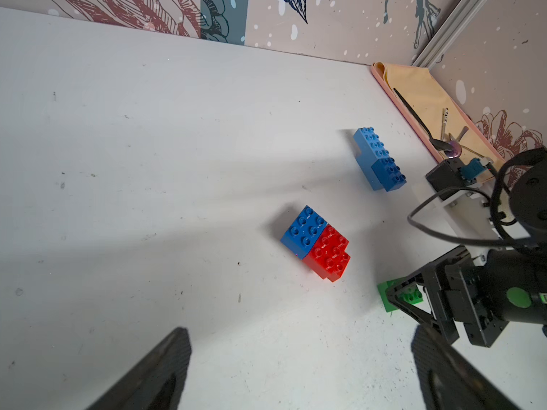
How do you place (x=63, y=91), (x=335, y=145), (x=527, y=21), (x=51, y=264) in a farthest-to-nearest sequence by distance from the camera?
(x=527, y=21) → (x=335, y=145) → (x=63, y=91) → (x=51, y=264)

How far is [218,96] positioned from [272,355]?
1.113 ft

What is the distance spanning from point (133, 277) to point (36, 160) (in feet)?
0.491

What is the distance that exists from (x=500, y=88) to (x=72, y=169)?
882 millimetres

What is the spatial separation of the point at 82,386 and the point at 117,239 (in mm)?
108

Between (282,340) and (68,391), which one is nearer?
(68,391)

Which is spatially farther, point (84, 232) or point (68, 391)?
point (84, 232)

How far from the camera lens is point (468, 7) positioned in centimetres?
58.1

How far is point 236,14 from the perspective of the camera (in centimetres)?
47.2

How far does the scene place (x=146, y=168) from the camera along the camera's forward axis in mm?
292

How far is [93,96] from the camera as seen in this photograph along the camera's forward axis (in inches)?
12.52

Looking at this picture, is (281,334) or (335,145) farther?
(335,145)

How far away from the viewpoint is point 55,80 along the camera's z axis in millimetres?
314

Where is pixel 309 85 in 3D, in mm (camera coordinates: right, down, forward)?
(75, -227, 480)

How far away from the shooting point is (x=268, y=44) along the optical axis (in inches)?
20.94

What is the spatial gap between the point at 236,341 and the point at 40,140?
276 millimetres

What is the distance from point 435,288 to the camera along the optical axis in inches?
8.22

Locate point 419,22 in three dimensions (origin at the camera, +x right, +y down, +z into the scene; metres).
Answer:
(0.416, -0.486, 0.634)

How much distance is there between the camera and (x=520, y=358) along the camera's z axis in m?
0.313

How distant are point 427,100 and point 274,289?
25.55 inches

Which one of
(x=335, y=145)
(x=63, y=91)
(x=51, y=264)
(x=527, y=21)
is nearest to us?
(x=51, y=264)

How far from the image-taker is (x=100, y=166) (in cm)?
27.9

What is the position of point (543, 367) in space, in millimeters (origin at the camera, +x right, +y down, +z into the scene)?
(396, 224, 317)
